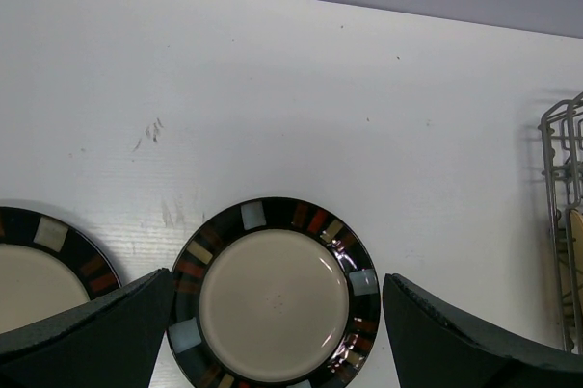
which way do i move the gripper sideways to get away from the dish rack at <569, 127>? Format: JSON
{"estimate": "left"}
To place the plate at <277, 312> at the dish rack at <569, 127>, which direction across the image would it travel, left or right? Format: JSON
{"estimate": "right"}
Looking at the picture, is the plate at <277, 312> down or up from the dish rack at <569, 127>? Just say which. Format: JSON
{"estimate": "down"}
